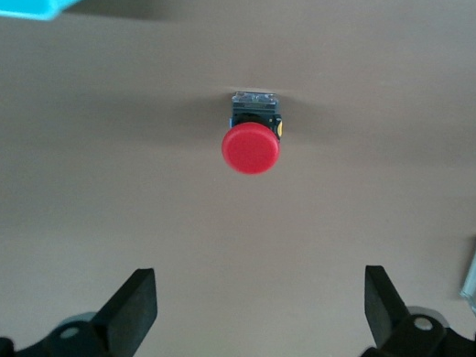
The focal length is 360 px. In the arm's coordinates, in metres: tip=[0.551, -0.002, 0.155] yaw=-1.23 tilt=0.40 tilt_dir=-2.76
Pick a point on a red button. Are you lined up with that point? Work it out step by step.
Red button: pixel (250, 146)
Going straight down, the gripper lands at: (266, 164)
Offset right in the picture: about -0.011 m
Offset up in the picture: about 0.014 m
Picture right, in the arm's axes = (cos(yaw), sin(yaw)) = (cos(-1.23), sin(-1.23)) = (0.334, -0.942)
Picture up, in the arm's axes = (-sin(yaw), cos(yaw)) = (0.942, 0.334)
Move = offset right * picture right + offset up * picture up = -0.011 * (0.334, -0.942) + 0.014 * (0.942, 0.334) = (0.010, 0.015) m
Target = tip + move = (0.551, -0.002) + (0.010, 0.015) = (0.561, 0.013) m
Length of the move = sqrt(0.010^2 + 0.015^2) = 0.018 m
Lined up (within 0.02 m)? 0.018 < 0.02, so yes
